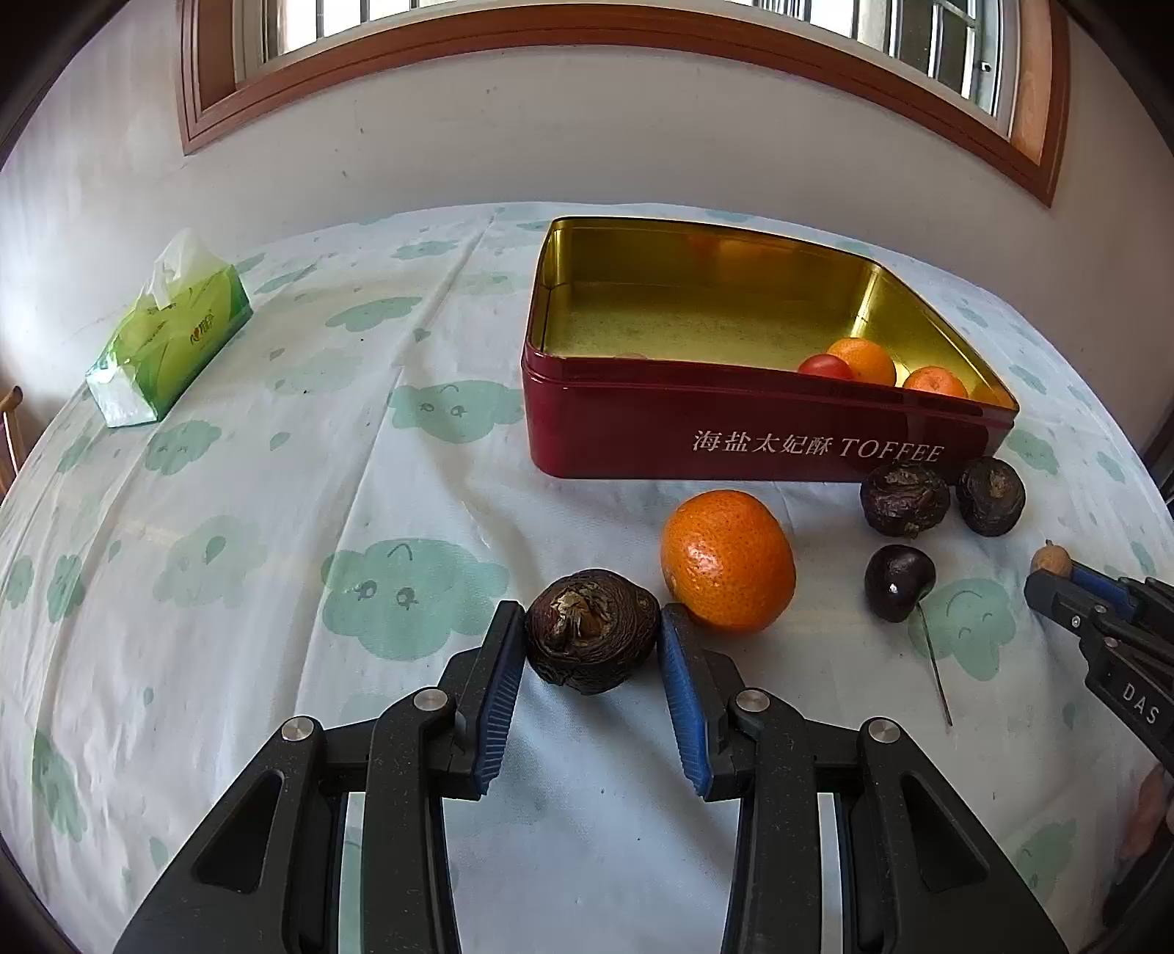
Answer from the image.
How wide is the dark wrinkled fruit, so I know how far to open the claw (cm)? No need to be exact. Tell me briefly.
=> Looks like 3 cm.
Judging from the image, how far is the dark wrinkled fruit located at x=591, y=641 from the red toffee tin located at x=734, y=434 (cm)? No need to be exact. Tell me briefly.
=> Around 9 cm, point to point.
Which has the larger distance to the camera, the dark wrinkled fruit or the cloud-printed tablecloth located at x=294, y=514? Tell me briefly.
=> It's the cloud-printed tablecloth.
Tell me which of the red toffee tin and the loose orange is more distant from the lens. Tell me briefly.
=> That's the red toffee tin.
